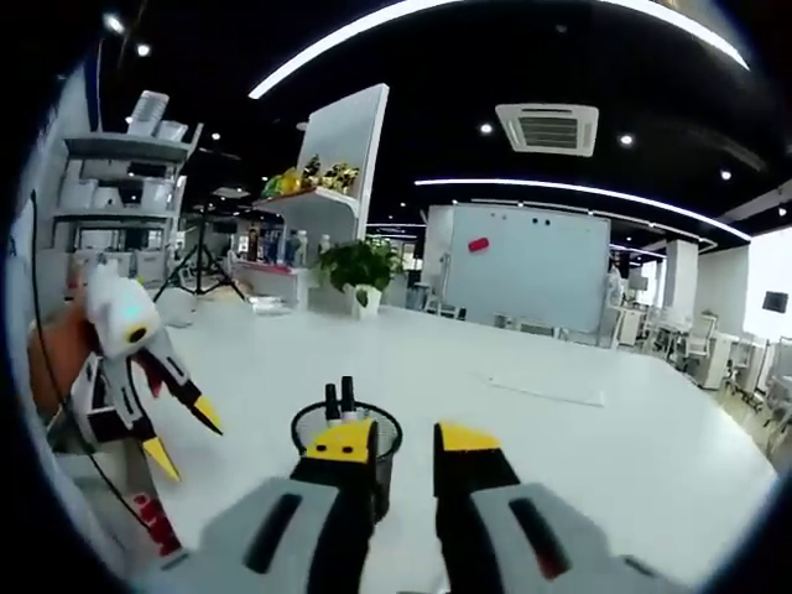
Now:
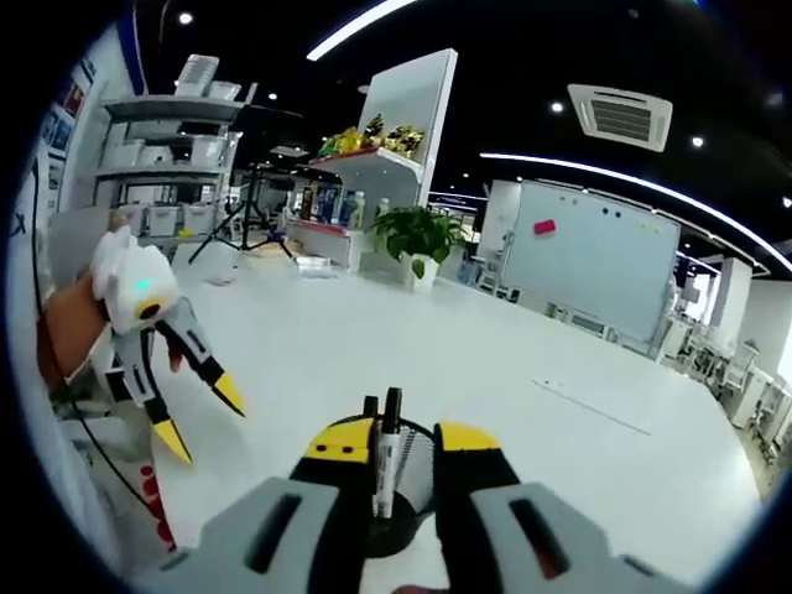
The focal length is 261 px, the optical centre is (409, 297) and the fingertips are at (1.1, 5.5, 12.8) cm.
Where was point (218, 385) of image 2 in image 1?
[197, 405]
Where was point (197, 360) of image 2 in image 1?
[177, 383]
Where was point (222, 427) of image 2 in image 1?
[203, 446]
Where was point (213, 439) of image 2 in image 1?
[196, 457]
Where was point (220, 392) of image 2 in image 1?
[200, 412]
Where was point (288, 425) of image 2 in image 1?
[262, 441]
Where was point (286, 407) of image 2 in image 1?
[258, 424]
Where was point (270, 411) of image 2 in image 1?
[245, 429]
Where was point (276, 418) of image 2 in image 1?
[251, 436]
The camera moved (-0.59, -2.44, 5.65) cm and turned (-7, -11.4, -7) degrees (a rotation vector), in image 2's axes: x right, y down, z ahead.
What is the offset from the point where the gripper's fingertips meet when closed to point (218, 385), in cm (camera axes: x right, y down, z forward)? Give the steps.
Match in image 1: (197, 405)
Lens distortion: too large to triangulate
Estimated depth ≈ 19.2 cm
Right of the camera ≈ -18.5 cm
Down from the camera ≈ 8.5 cm
Offset = (right, down, depth) - fingertips = (-18.5, 8.5, 19.2) - (1.1, 5.5, 12.8) = (-19.6, 3.0, 6.4) cm
Between the fingers? no
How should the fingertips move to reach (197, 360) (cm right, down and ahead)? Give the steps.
Match in image 1: (177, 383)
Lens distortion: too large to triangulate
Estimated depth ≈ 18.2 cm
Right of the camera ≈ -20.2 cm
Down from the camera ≈ 6.0 cm
Offset = (right, down, depth) - fingertips = (-20.2, 6.0, 18.2) - (1.1, 5.5, 12.8) = (-21.3, 0.5, 5.4) cm
Between the fingers? no
